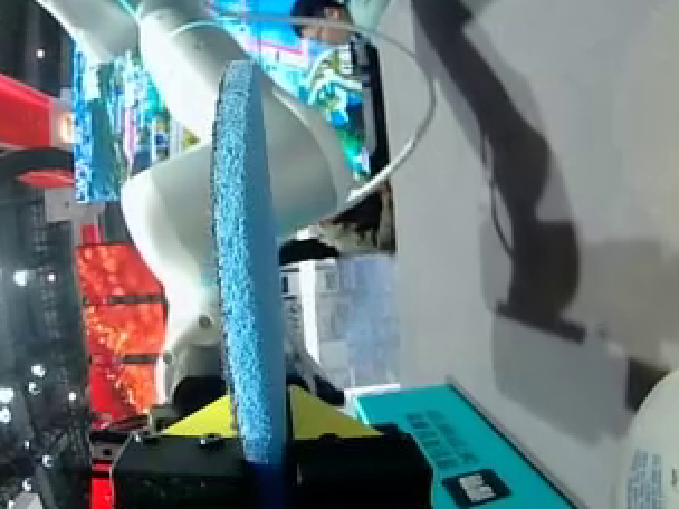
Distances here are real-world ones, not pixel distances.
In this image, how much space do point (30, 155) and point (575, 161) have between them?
6.715 metres

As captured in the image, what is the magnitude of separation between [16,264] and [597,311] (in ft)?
23.070

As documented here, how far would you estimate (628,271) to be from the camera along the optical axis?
294mm

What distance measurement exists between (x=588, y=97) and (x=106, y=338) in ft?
23.922

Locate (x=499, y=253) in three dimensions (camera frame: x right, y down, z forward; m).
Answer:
(0.174, 0.001, 0.495)

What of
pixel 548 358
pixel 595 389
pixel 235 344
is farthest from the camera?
pixel 548 358

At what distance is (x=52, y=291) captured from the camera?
20.250 ft

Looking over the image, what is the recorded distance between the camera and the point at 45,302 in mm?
6096

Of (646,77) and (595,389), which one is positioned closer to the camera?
(646,77)

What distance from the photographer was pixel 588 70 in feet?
0.999

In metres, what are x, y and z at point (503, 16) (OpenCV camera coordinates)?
(0.168, -0.229, 0.405)

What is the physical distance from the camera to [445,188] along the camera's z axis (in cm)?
63.0

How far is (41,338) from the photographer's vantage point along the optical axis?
6.028 metres

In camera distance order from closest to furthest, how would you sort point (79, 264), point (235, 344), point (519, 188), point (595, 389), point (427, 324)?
point (235, 344)
point (595, 389)
point (519, 188)
point (427, 324)
point (79, 264)

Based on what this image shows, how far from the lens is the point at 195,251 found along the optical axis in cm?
33.0

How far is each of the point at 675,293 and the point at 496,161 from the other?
0.268m

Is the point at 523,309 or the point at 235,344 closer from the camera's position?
the point at 235,344

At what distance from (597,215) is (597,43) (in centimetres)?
12.9

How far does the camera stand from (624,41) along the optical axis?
0.257 metres

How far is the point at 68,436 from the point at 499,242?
784.4 centimetres

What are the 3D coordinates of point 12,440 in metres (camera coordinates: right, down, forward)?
(-4.477, 2.773, 5.121)

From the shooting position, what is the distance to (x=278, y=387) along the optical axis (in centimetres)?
8.6
